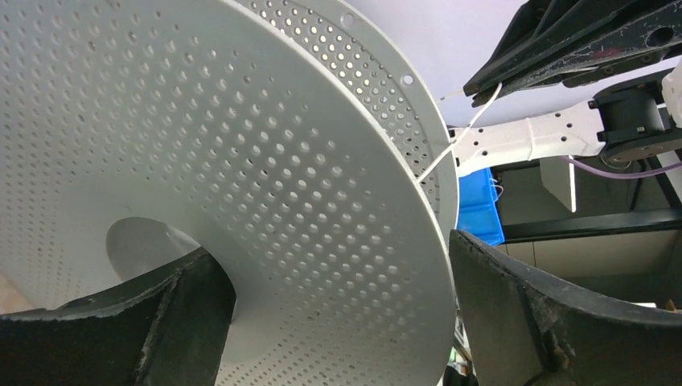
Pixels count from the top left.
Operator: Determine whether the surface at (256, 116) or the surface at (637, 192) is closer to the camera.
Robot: the surface at (256, 116)
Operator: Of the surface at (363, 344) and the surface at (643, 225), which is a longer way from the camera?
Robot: the surface at (643, 225)
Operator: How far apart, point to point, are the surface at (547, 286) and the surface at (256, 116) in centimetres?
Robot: about 8.3 centimeters
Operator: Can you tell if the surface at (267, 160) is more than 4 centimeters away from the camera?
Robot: yes
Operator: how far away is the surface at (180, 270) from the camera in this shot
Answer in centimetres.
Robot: about 9.6 centimeters
